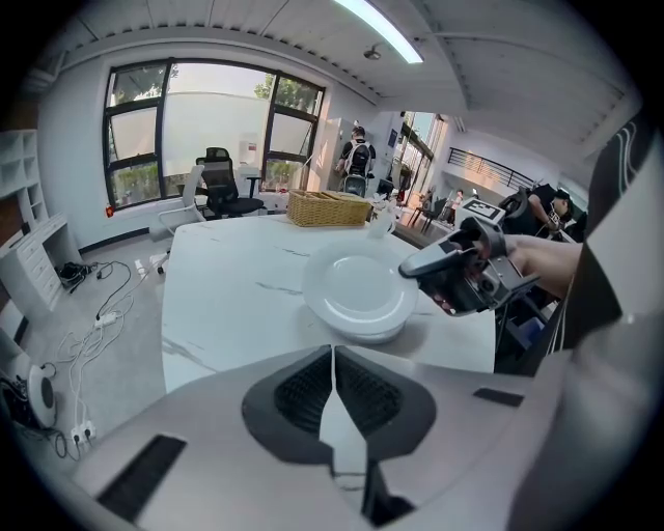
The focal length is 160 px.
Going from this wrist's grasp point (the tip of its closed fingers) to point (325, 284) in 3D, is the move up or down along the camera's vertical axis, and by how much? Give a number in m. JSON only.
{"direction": "up", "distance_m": 0.034}

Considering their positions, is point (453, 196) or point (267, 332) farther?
point (453, 196)

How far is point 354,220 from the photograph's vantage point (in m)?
0.584

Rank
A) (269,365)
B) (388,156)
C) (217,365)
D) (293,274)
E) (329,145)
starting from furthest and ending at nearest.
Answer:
(388,156)
(329,145)
(293,274)
(217,365)
(269,365)

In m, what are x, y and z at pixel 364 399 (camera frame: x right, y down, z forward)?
(0.018, 0.070, 0.067)

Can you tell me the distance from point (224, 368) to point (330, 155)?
10.014 feet

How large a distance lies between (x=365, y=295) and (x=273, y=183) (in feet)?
10.517

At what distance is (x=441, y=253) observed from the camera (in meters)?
0.166

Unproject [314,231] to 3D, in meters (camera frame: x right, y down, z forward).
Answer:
(-0.046, -0.107, 0.468)

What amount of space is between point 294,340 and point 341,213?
1.521 ft

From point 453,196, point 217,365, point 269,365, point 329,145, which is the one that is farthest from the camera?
point 453,196

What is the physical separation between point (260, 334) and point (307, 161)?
11.315ft

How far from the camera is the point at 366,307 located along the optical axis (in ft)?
0.547

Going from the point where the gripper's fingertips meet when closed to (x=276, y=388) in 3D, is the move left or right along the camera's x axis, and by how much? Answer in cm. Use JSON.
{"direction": "left", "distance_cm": 2.9}

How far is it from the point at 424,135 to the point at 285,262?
6.080 m

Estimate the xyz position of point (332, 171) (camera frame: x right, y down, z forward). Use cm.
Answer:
(4.3, -167.7, 249.7)

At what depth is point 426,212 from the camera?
2687 millimetres

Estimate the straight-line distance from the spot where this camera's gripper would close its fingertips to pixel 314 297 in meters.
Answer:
0.061

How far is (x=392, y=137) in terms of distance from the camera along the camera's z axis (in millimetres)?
3074

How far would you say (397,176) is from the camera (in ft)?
11.836

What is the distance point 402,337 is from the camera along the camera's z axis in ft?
0.684

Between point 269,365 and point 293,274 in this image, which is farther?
point 293,274

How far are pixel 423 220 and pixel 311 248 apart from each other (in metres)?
3.763

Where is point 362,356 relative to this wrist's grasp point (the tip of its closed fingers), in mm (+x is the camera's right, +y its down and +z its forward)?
(13, 5, -16)

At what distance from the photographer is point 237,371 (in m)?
0.062

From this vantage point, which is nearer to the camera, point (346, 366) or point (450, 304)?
point (346, 366)

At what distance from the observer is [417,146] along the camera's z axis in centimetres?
369.4
